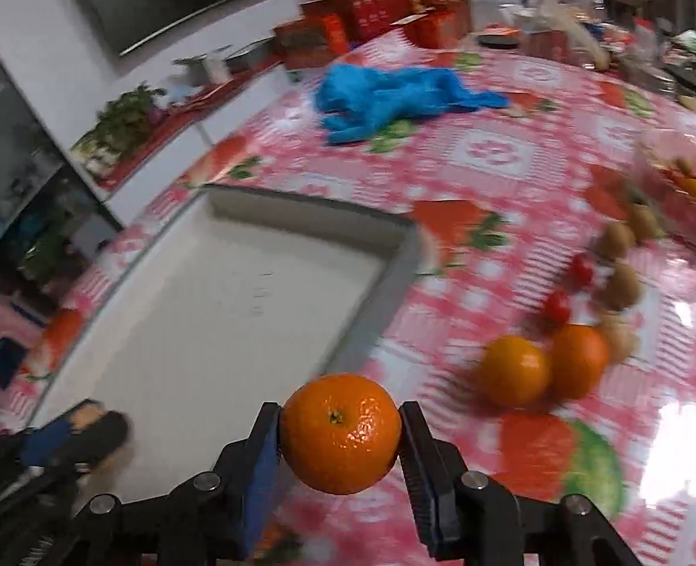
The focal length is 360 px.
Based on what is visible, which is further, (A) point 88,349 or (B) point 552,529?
(A) point 88,349

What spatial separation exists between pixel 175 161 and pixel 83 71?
2.267 ft

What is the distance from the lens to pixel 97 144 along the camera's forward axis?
1244 mm

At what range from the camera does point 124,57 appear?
1.218 metres

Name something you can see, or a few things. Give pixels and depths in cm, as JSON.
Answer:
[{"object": "tray", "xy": [254, 304], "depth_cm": 24.2}]

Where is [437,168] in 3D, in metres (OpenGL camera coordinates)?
(0.077, 0.100, -0.295)

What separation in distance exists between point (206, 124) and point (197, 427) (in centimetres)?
163.1

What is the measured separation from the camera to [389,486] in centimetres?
15.4

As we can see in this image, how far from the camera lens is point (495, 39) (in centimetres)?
60.6

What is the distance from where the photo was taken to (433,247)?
0.241m

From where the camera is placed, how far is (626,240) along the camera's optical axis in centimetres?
18.3

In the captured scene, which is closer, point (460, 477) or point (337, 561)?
point (460, 477)

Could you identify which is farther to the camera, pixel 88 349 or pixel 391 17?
pixel 391 17

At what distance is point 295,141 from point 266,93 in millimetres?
1606

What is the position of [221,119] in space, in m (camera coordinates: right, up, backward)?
(-0.593, 0.803, -1.532)

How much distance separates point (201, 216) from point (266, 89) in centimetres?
170.5

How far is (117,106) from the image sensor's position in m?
1.247

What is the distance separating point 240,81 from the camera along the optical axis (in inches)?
59.94
